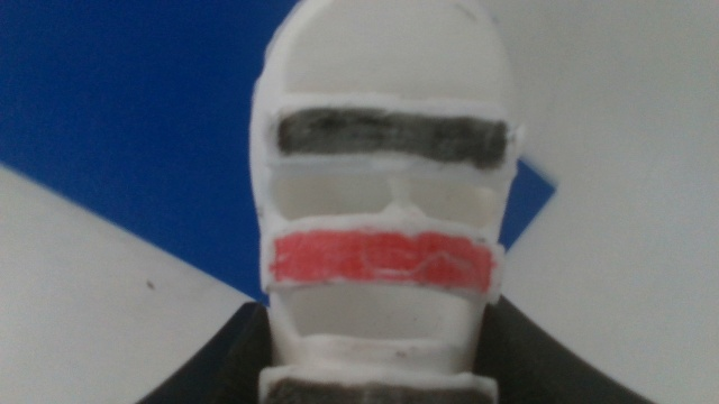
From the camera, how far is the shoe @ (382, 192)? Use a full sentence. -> In camera coordinates, the shoe @ (382, 192) has a depth of 8.6 cm.
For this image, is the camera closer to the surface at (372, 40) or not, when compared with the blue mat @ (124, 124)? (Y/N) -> Y
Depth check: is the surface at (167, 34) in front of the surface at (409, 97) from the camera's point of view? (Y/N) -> N
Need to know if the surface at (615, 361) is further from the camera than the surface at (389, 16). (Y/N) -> Y
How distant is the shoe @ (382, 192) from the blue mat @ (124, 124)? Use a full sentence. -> The distance separating the blue mat @ (124, 124) and the shoe @ (382, 192) is roughly 11.0 cm.
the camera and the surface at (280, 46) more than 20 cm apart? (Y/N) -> N
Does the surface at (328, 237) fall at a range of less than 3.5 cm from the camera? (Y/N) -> N
